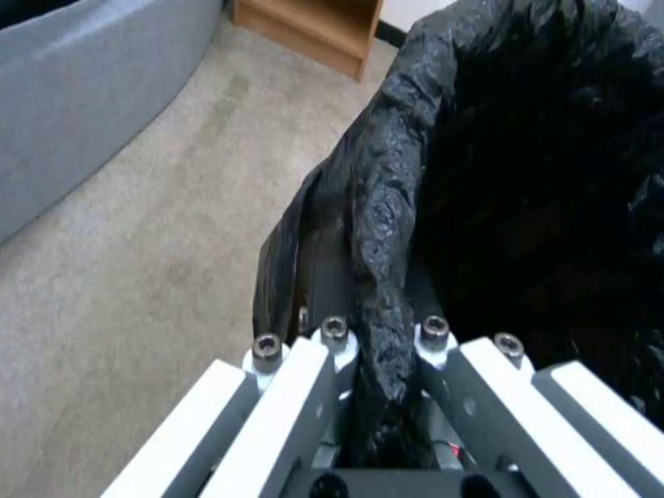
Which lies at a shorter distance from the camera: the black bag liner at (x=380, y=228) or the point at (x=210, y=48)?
the black bag liner at (x=380, y=228)
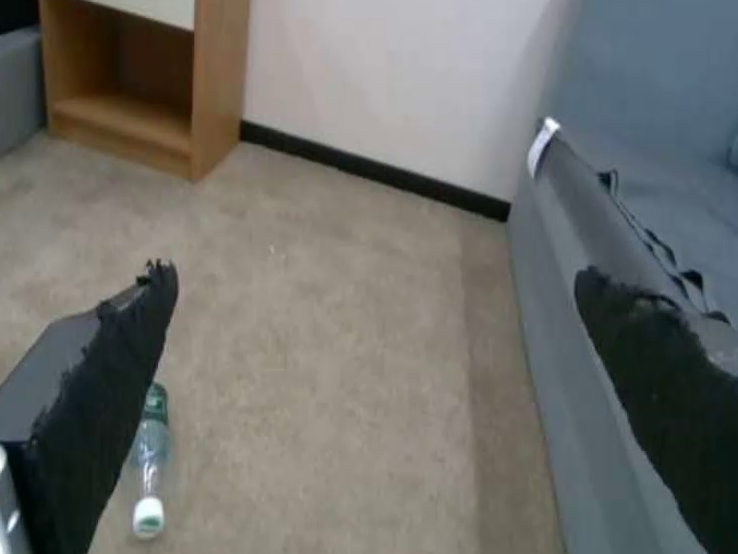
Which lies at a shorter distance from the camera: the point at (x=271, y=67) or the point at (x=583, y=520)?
the point at (x=583, y=520)
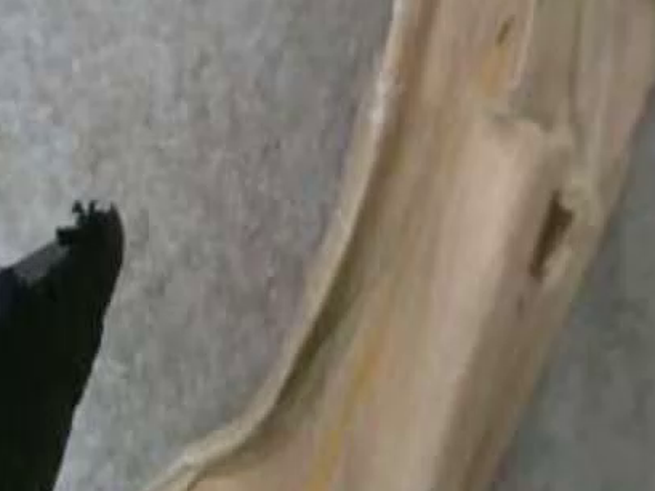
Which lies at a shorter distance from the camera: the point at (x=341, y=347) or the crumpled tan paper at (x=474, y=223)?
the crumpled tan paper at (x=474, y=223)
